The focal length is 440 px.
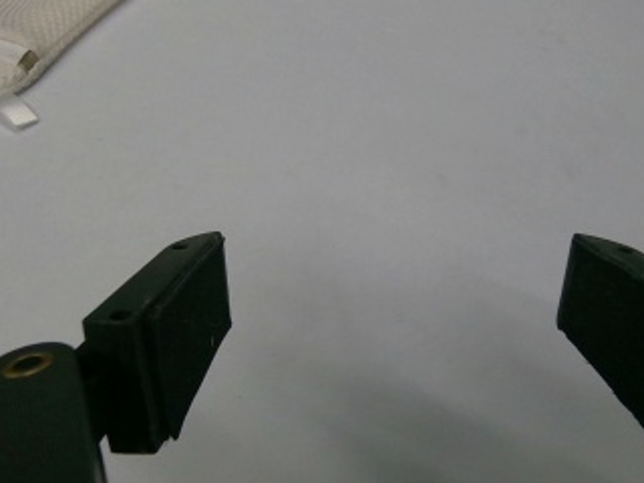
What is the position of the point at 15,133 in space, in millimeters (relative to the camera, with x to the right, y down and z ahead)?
(-142, -50, 214)

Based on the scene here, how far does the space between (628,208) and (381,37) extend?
16.1 centimetres

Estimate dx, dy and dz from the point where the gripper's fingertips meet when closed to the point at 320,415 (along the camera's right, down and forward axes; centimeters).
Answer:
(-1.8, 4.5, 1.7)

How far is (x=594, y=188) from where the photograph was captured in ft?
0.569

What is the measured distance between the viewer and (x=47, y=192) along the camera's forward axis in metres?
0.190

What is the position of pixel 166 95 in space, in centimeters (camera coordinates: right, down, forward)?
(-7.8, -7.4, 22.7)

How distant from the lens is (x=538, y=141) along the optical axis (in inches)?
7.54

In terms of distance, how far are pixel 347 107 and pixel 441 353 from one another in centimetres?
12.9

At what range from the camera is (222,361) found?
141mm

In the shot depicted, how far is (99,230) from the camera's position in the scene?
17.6 centimetres

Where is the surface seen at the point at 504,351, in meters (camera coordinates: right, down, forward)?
(0.058, 0.035, 0.136)

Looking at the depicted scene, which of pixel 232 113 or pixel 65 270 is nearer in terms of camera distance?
pixel 65 270

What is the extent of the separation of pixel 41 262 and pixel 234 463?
0.347 ft

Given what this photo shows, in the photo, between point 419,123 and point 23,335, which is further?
point 419,123

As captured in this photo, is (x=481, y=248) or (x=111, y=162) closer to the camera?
(x=481, y=248)

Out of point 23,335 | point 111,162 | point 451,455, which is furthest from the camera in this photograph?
point 111,162

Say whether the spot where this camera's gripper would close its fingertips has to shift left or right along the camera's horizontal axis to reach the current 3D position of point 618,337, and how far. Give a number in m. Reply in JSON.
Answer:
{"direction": "right", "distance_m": 0.038}

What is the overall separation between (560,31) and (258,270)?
22.8 cm

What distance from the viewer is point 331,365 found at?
0.452ft

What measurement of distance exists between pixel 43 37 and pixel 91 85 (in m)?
0.063

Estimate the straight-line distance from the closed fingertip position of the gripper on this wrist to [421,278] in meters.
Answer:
0.047

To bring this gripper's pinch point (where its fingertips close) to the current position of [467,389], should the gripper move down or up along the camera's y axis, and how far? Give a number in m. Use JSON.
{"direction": "down", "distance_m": 0.039}

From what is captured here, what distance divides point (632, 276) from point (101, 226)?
0.175m

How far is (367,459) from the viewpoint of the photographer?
0.396ft

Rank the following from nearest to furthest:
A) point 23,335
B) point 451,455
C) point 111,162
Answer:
point 451,455, point 23,335, point 111,162

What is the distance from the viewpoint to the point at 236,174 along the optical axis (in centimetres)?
19.0

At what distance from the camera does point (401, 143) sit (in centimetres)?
19.6
